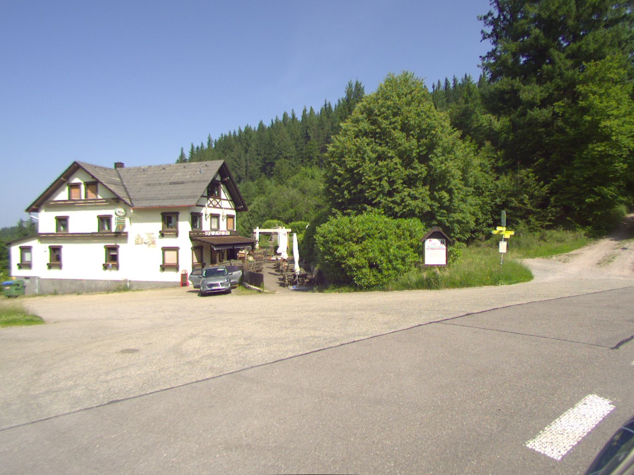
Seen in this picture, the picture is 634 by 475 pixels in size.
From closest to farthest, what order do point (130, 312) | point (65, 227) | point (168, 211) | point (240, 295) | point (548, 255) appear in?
point (130, 312), point (240, 295), point (548, 255), point (168, 211), point (65, 227)

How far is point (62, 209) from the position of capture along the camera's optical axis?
33076 mm

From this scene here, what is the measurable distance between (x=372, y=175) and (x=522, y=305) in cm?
1383

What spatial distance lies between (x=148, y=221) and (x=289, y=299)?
1884cm

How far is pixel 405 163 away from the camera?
22.9 metres

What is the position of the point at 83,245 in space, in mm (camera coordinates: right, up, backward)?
(-19312, -598, -32456)

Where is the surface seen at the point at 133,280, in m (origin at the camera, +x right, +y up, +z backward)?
(-14.50, -3.24, -31.06)

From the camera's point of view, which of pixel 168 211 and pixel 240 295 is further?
pixel 168 211

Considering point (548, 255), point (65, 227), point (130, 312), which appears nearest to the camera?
point (130, 312)

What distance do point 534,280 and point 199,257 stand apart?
76.6 ft

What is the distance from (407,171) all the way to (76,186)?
1076 inches

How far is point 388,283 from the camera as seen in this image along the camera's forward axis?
17.6 metres

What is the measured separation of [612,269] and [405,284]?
957 cm

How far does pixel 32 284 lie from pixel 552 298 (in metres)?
39.0

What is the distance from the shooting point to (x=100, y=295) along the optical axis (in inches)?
1176

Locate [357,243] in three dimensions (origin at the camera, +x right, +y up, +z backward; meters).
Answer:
(1.96, -0.27, -19.18)

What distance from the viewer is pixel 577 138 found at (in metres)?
31.3

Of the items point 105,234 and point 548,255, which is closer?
point 548,255

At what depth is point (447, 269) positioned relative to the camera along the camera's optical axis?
56.5ft

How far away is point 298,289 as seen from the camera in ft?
73.2

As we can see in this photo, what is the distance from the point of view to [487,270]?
16766 mm

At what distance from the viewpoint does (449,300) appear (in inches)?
429

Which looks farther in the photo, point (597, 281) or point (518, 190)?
point (518, 190)
